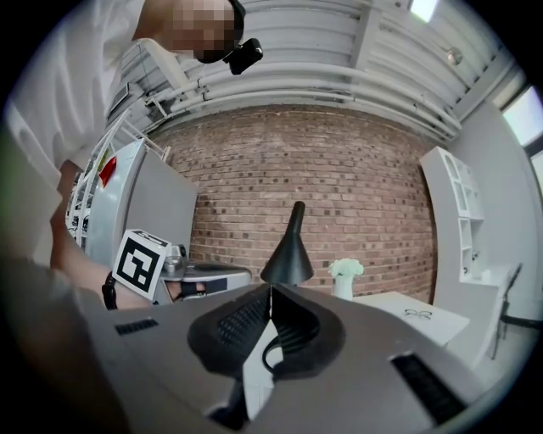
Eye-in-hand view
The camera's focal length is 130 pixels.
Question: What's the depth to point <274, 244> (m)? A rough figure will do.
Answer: Roughly 0.84 m.

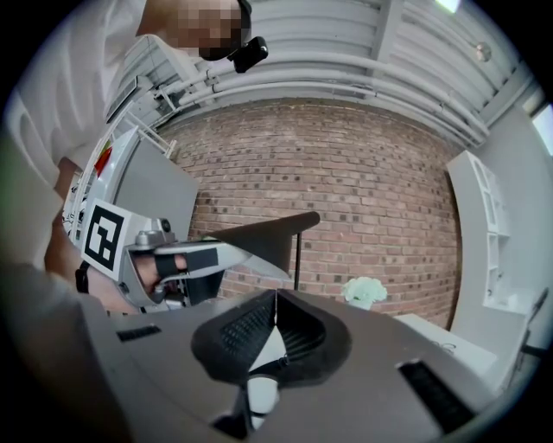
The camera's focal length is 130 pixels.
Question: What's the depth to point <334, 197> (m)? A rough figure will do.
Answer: Roughly 0.76 m.

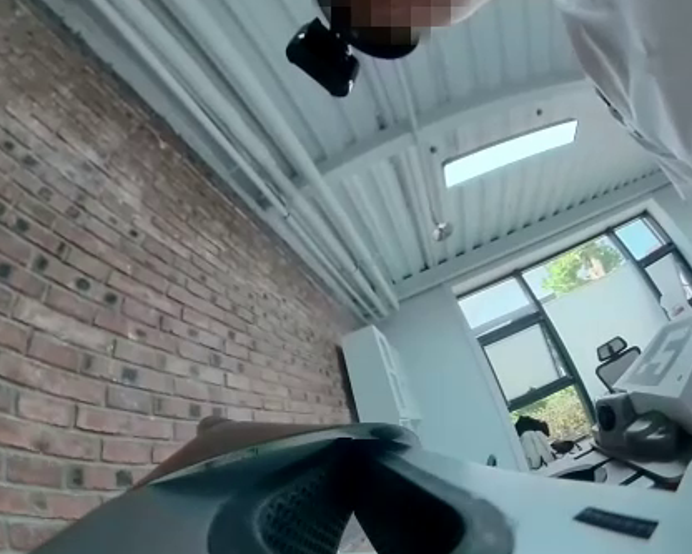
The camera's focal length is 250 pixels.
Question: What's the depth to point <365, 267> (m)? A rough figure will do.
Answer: Roughly 2.40 m.

